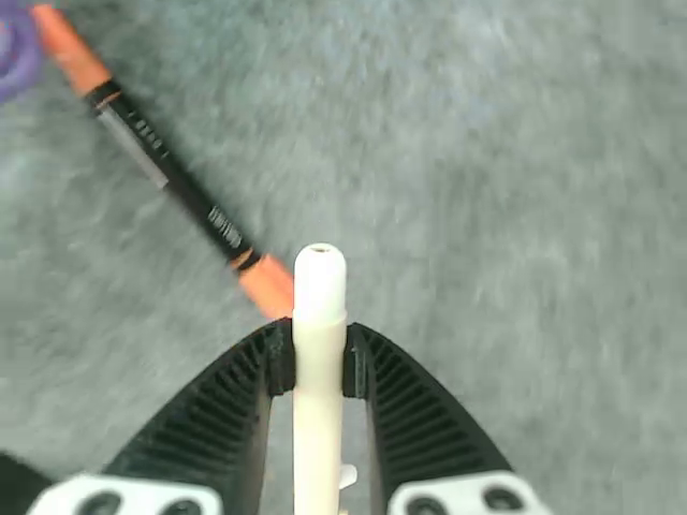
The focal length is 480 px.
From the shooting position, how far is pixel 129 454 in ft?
0.269

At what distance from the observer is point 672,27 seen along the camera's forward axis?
145 mm

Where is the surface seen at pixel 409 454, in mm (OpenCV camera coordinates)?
(10, 35, 88)

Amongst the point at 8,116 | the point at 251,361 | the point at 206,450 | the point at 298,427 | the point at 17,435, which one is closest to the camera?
the point at 206,450

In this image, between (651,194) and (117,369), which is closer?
(651,194)

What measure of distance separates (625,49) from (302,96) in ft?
0.330

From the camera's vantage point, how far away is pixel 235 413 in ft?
0.308

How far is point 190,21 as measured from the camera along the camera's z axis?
0.146 m

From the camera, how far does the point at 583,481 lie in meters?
0.242

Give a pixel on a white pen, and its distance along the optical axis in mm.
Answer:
(319, 281), 110 mm

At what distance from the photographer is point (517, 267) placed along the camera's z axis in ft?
0.609

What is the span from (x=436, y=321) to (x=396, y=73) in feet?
0.320

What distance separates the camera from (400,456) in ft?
0.287

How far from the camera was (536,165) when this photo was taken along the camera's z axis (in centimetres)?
16.6

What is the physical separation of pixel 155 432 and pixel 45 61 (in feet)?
0.421

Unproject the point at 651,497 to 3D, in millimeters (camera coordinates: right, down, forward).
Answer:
(152, 123, 247)

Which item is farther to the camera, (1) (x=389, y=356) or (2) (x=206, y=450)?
(1) (x=389, y=356)
